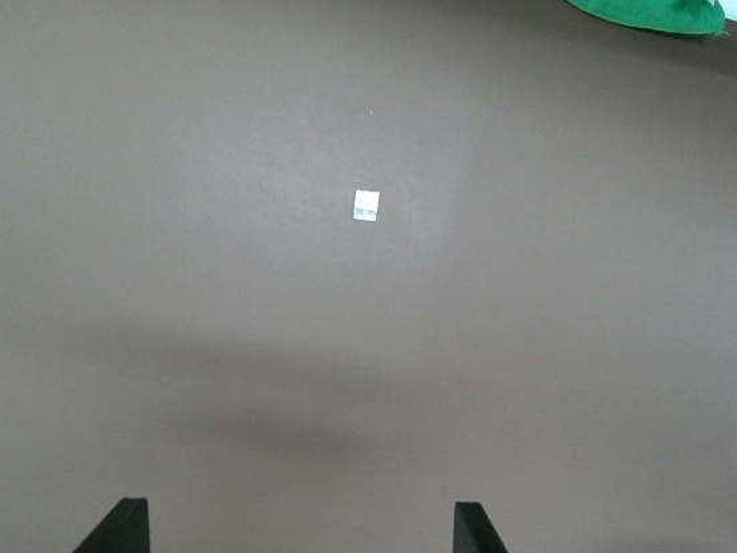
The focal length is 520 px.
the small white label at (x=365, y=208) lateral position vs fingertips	Right by 41 millimeters
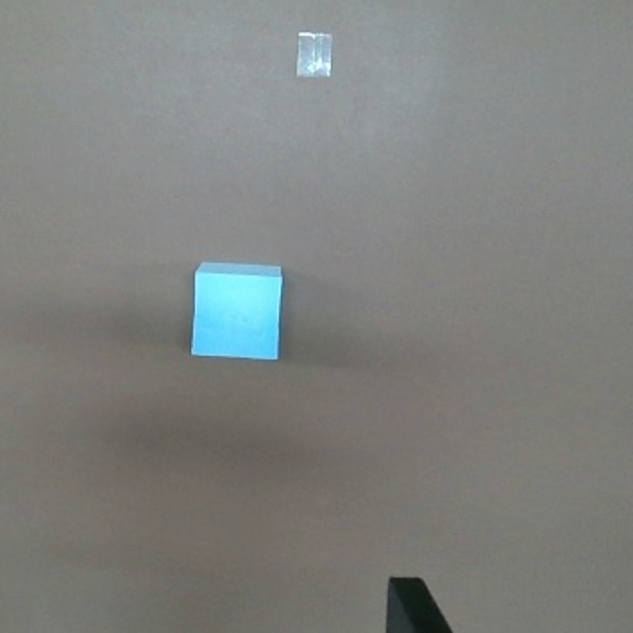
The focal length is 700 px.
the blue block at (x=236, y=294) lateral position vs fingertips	Right by 15 millimeters
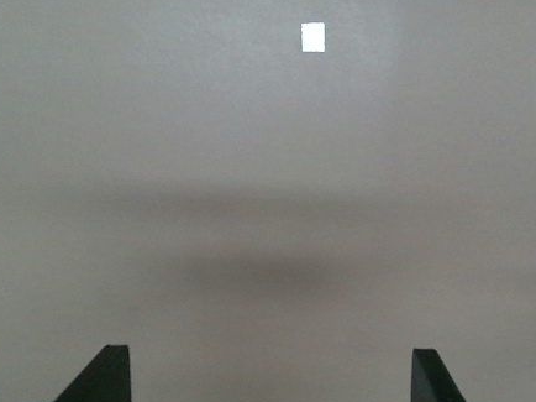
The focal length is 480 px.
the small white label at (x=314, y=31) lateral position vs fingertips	Right by 22 millimeters
